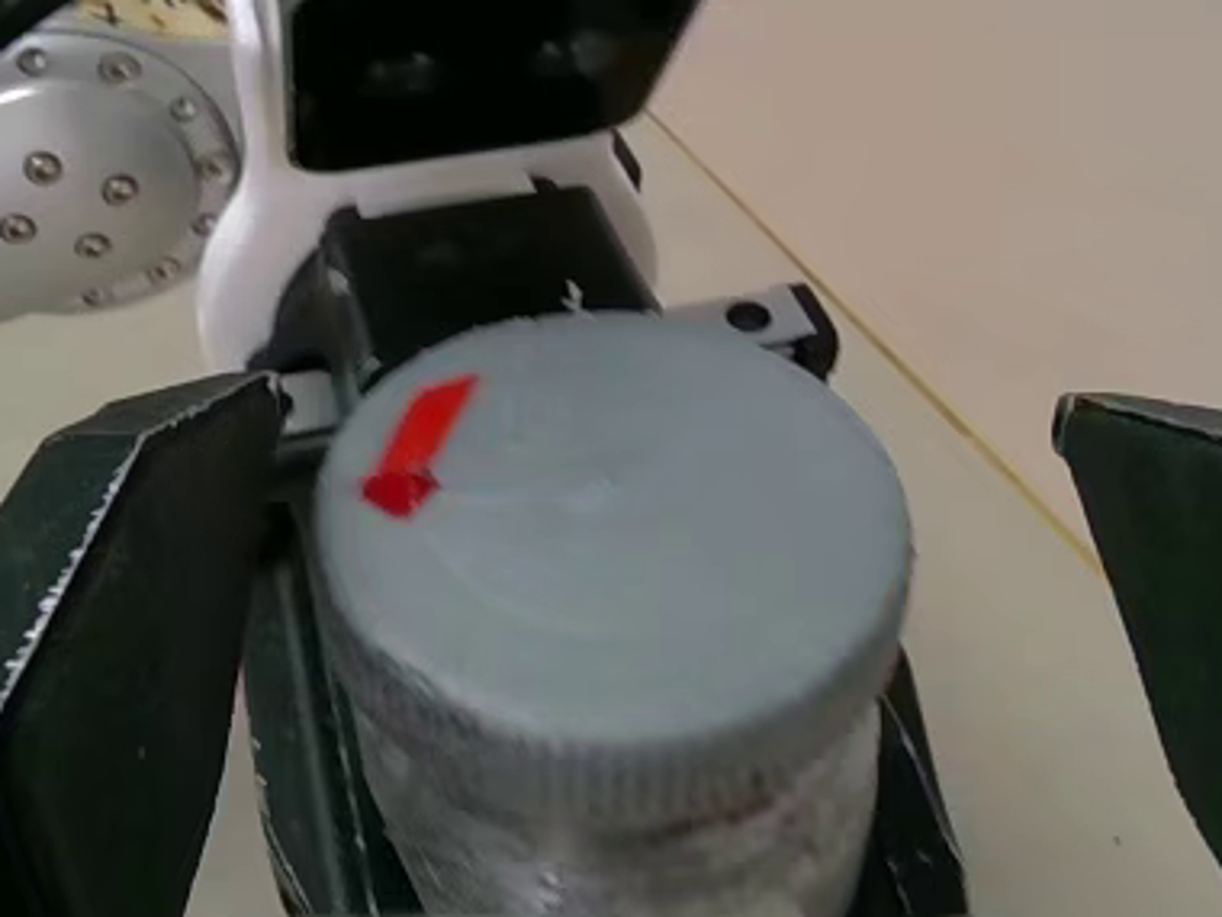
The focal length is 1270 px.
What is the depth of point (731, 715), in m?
0.086
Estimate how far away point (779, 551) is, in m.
0.097
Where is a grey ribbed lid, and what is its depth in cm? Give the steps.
Location: (635, 609)
Edge pixels: (319, 571), (908, 571)
Span in the image = 908 - 319 = 589 px
Actual span ≈ 4.5 cm
Depth = focal length · actual span / span in the image = 1270 · 4.5 / 589 = 9.7 cm
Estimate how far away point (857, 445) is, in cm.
10.5
